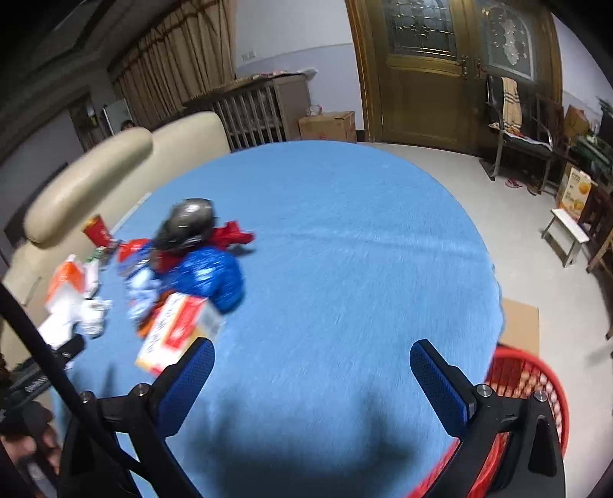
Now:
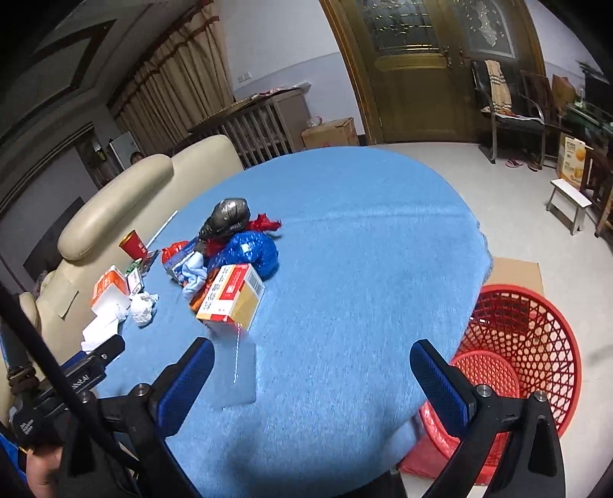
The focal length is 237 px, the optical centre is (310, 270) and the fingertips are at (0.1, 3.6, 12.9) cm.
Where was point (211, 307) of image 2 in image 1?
[153, 354]
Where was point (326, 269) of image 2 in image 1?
[305, 312]
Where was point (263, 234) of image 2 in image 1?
[228, 252]
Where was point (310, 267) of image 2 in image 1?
[284, 303]
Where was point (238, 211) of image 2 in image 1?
[199, 218]
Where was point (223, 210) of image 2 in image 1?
[182, 214]
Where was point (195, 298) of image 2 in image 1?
[142, 325]
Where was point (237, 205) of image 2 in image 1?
[200, 209]
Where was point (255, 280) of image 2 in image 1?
[211, 320]
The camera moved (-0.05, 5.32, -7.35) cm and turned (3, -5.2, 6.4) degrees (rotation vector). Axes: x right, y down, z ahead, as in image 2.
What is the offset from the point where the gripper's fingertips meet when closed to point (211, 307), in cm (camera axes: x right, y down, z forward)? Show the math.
Match in image 1: (153, 354)
Lens distortion: too large to triangulate
Depth ≈ 24.6 cm
Right of the camera ≈ -11.0 cm
Down from the camera ≈ 4.1 cm
Offset = (right, down, depth) - fingertips = (-11.0, 4.1, 24.6) - (0.1, 3.6, 12.9) = (-11.1, 0.5, 11.7) cm
Between the fingers? no
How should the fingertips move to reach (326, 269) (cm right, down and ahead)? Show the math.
Match in image 1: (305, 312)
Lens distortion: small
Corrected for the turn = (305, 312) rotated by (-3, 5.2, -6.4) degrees = (332, 324)
Disparity in y = 324 - 269 = 55 px
Pixels from centre = 324 - 270 = 54 px
Depth = (focal length × move down - pixels from centre × move ahead) / disparity = (237 × 5.32 - 54 × (-7.35)) / 55 = (1260.84 - (-396.9)) / 55 = 1657.74 / 55 = 30.1 cm
Right of the camera ≈ 2.2 cm
Down from the camera ≈ -0.1 cm
Offset = (right, down, depth) - fingertips = (2.2, -0.1, 30.1) - (0.1, 3.6, 12.9) = (2.1, -3.7, 17.2) cm
Between the fingers? no
